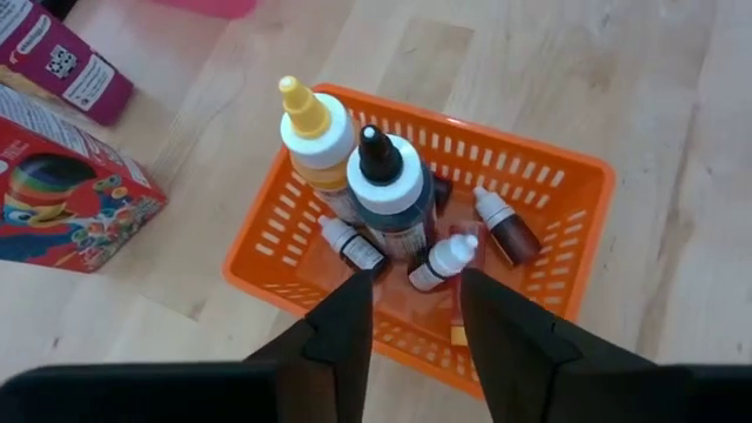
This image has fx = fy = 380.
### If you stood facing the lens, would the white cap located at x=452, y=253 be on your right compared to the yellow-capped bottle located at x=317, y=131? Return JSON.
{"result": "no"}

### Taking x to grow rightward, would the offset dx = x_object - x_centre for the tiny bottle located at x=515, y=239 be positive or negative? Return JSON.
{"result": "positive"}

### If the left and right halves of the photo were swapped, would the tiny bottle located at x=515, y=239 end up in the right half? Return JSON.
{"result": "no"}

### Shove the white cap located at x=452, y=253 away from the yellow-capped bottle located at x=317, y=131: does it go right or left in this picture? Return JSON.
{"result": "right"}

